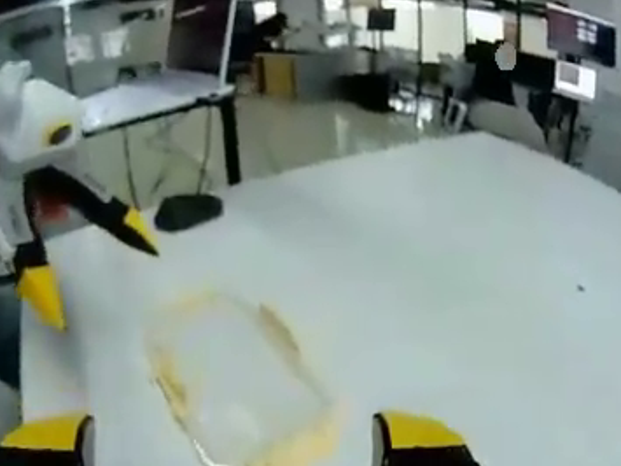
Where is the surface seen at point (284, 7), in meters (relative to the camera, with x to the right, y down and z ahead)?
(-0.224, -3.315, 4.754)

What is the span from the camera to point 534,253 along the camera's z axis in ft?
1.531

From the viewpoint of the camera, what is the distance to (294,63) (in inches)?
175.88

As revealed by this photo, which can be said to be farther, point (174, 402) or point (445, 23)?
point (445, 23)

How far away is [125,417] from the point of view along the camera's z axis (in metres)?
0.228

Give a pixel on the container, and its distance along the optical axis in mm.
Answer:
(233, 381), 273 mm

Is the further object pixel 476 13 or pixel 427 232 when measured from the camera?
pixel 476 13

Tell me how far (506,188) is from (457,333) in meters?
0.462

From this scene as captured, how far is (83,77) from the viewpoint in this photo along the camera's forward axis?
4.012m

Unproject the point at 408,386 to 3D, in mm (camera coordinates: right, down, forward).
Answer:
(85, 122, 278)

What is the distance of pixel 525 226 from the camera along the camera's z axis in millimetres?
531

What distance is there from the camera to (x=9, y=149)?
20.1cm

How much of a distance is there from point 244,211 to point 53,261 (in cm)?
27.9

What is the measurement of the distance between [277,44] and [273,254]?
5295 mm

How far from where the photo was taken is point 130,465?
19.5 cm

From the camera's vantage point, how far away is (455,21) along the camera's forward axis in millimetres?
4232

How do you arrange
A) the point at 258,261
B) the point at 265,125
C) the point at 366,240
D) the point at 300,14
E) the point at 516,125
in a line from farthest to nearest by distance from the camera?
the point at 300,14 > the point at 265,125 > the point at 516,125 > the point at 366,240 > the point at 258,261
